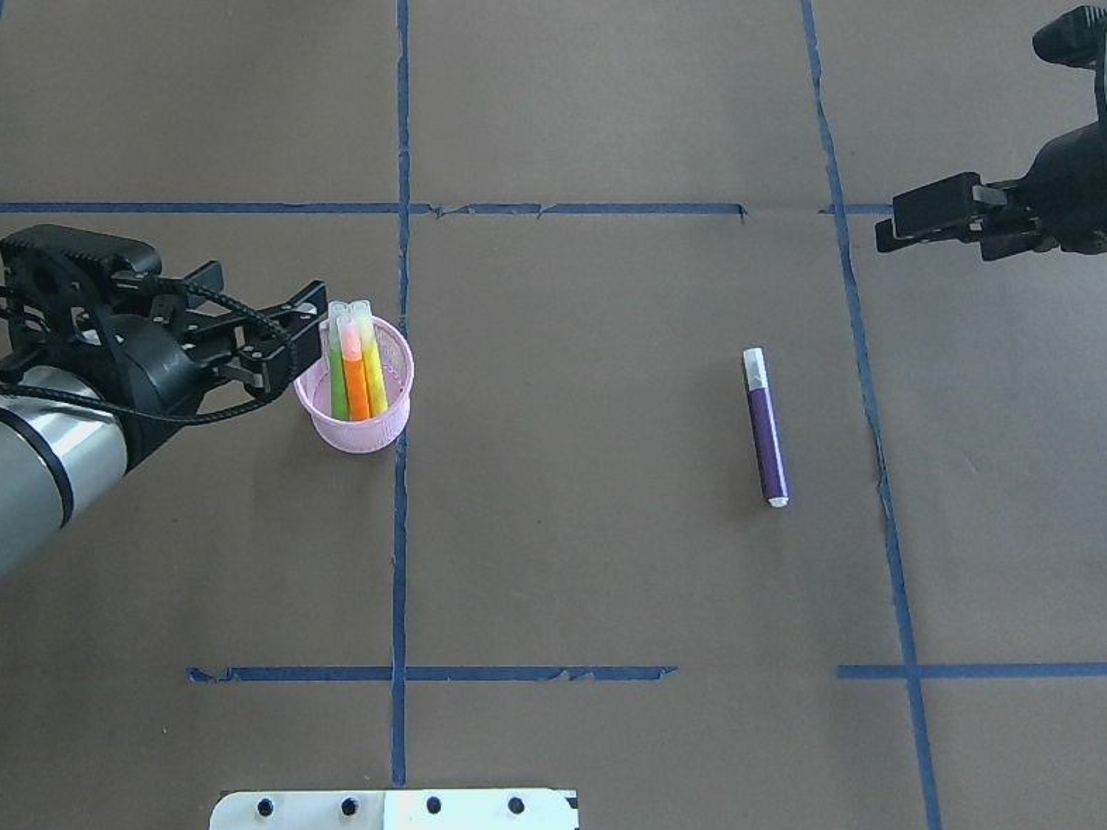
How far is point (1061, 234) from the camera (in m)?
0.58
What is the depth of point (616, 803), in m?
0.72
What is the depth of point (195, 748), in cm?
73.9
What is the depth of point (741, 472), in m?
0.82
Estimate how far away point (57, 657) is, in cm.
75.9
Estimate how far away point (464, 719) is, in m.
0.74
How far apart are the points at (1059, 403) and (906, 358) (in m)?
0.13
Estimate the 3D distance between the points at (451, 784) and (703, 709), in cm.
20.0
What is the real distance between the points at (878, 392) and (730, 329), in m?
0.13
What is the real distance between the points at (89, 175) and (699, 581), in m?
0.64
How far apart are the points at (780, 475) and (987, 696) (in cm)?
22.1
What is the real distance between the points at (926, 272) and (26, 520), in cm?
77.8
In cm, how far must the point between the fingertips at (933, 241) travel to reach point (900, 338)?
17.7
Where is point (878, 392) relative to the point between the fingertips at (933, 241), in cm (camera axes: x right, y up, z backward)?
2.3, -11.7, -13.6
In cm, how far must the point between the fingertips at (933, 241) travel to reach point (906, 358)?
18.1
